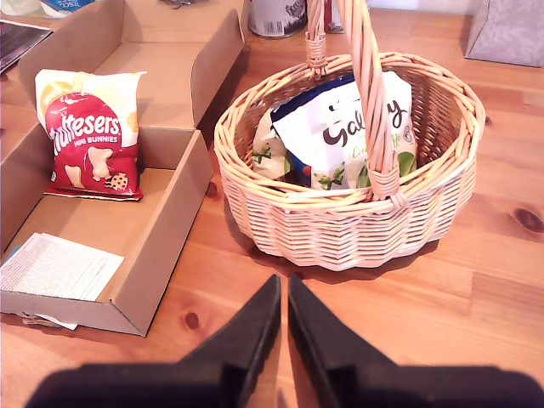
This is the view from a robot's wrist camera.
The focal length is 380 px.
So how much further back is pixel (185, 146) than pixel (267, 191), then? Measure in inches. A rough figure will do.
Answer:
6 inches
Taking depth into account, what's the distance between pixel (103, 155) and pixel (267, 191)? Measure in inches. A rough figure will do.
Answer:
9 inches
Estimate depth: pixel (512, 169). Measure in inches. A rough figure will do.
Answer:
16 inches
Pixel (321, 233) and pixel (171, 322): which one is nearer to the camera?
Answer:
pixel (321, 233)
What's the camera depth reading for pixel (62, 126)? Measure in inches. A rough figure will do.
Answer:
16 inches
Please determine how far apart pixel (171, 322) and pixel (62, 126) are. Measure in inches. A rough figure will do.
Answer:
9 inches
